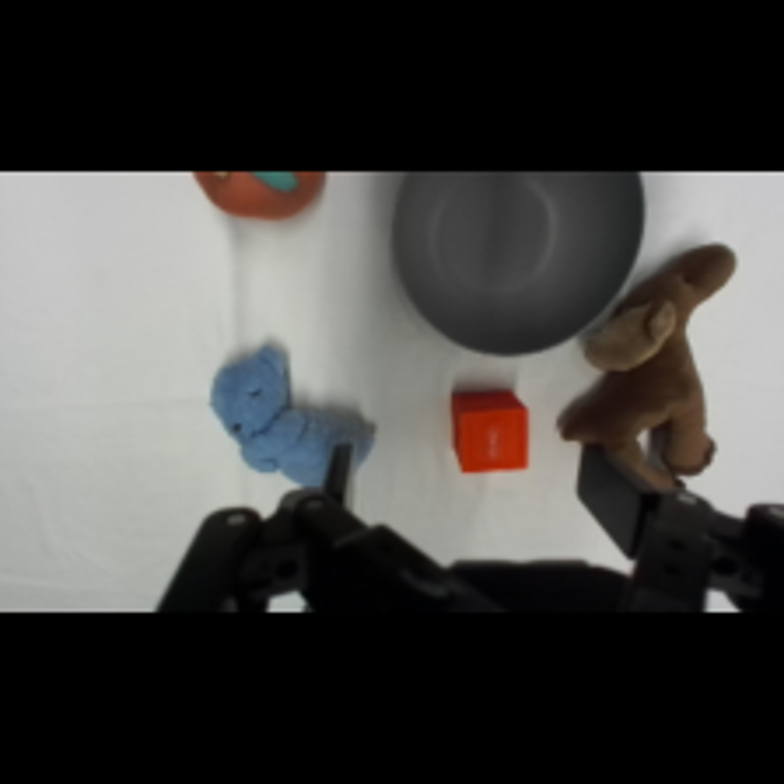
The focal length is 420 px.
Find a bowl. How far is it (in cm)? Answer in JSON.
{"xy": [516, 250], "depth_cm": 35.9}
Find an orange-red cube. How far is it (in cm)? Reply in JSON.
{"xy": [488, 428], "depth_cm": 35.9}
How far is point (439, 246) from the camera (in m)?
0.356
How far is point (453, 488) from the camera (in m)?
0.430
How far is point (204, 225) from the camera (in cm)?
35.9
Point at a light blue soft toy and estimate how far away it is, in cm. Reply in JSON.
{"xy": [278, 414], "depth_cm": 37.1}
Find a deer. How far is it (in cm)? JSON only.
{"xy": [652, 376], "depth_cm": 34.2}
